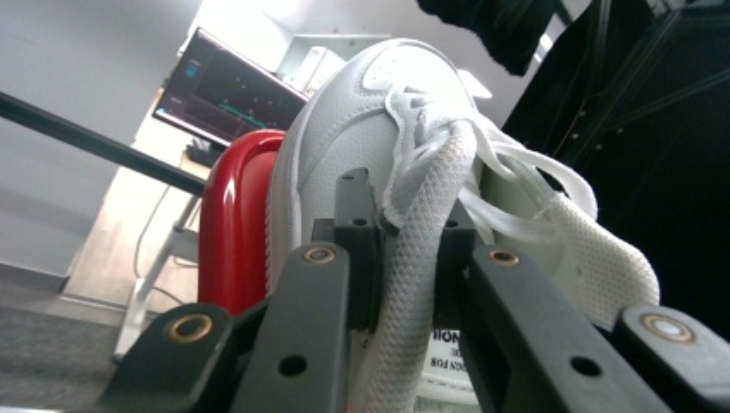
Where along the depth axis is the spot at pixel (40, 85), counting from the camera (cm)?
118 cm
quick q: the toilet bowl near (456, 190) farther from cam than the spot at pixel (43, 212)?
No toilet bowl in view, so I can't say.
